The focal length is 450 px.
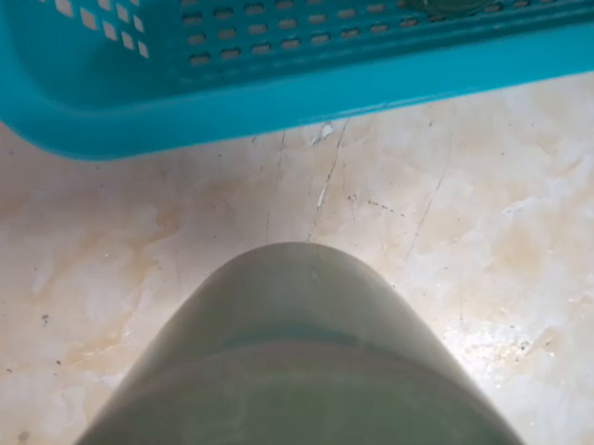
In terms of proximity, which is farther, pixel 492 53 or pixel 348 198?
pixel 348 198

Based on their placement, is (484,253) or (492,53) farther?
(484,253)

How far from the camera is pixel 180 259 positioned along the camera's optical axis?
0.755 ft

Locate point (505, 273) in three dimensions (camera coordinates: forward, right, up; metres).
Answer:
(0.250, 0.114, -0.027)

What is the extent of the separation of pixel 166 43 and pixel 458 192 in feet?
0.544

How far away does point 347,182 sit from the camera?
0.781ft

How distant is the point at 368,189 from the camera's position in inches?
9.43

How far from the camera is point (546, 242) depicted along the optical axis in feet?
0.825

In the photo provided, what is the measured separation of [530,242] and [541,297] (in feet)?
0.098

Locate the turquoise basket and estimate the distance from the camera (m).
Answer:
[270, 94], 0.126 m

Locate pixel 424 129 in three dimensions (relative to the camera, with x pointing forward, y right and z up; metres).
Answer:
(0.241, 0.067, 0.046)

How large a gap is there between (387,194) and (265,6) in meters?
0.108

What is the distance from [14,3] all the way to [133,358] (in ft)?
0.530

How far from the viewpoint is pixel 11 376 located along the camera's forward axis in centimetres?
22.4

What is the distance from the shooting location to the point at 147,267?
0.228 m

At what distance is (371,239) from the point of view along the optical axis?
9.49 inches

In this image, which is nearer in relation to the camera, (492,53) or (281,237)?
(492,53)

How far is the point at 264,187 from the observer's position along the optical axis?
0.233m
